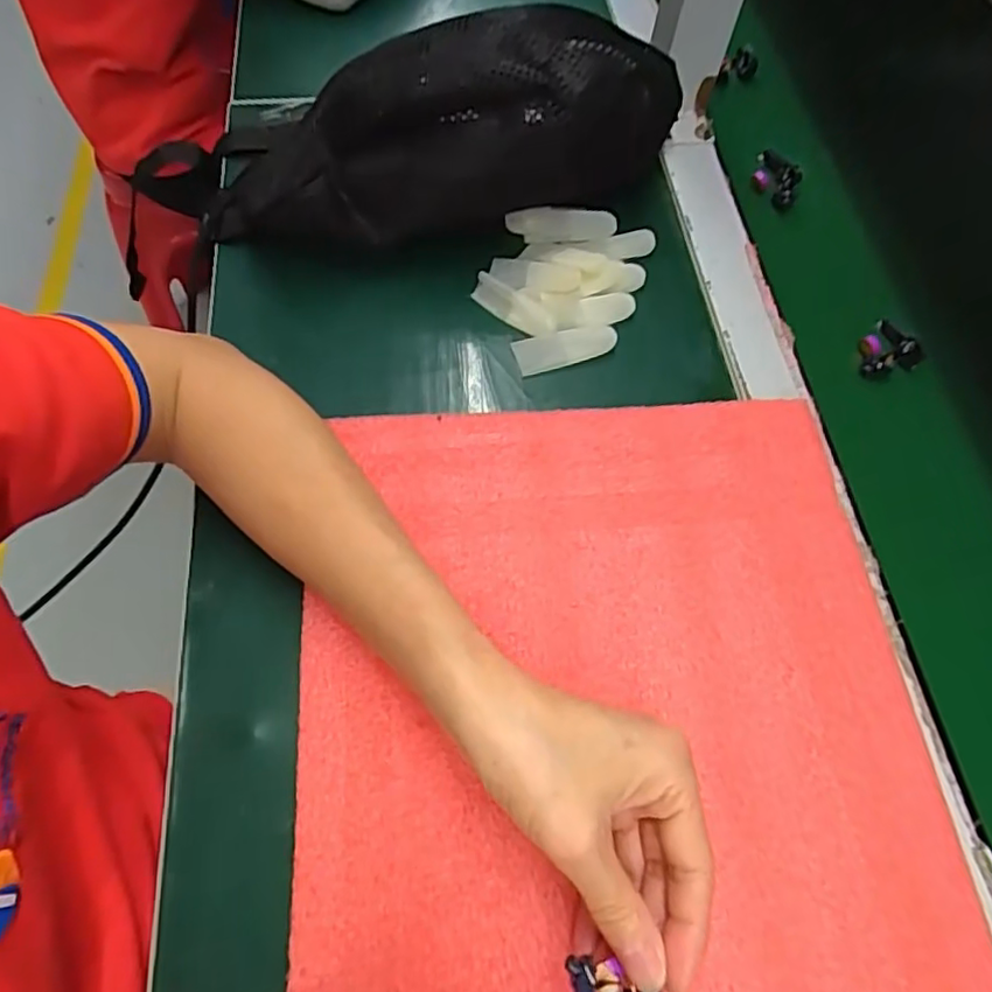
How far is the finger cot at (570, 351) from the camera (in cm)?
39.0
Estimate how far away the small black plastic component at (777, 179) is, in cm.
45.9
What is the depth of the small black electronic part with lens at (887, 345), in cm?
39.5
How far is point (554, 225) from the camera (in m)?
0.428
